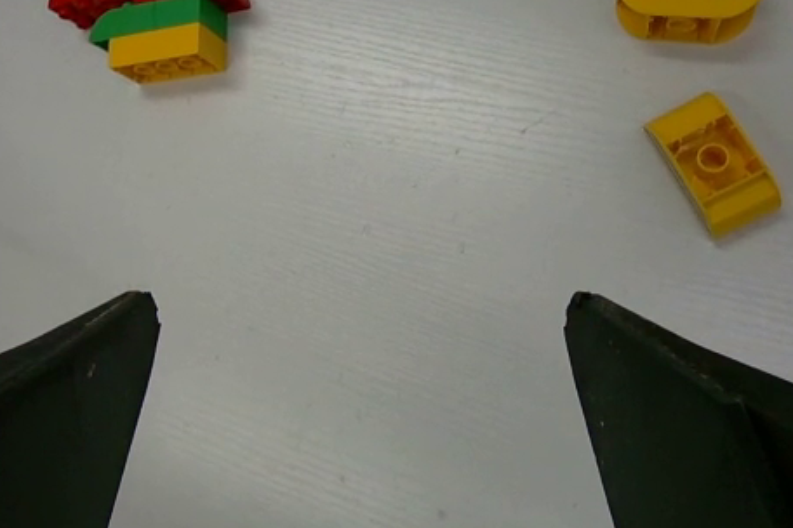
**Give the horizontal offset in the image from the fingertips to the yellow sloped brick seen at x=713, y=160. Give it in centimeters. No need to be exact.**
16cm right

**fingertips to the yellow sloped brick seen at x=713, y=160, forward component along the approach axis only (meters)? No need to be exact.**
0.14m

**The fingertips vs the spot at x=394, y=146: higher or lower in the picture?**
lower

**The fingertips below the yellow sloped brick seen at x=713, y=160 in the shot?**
yes

